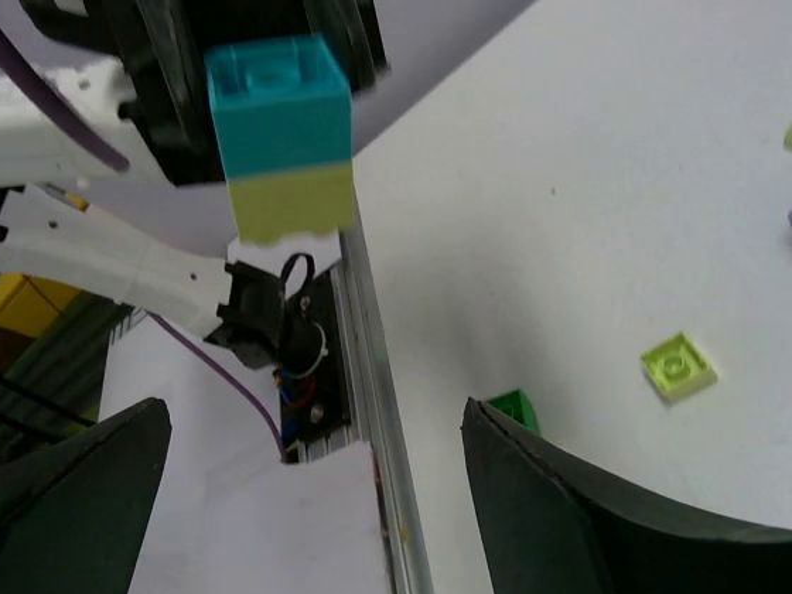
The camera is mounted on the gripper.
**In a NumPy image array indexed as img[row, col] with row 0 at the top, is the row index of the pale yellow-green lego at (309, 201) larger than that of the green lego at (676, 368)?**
no

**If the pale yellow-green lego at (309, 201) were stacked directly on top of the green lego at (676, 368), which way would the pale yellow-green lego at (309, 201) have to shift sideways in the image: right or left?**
right

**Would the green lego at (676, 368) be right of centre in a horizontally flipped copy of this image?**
no

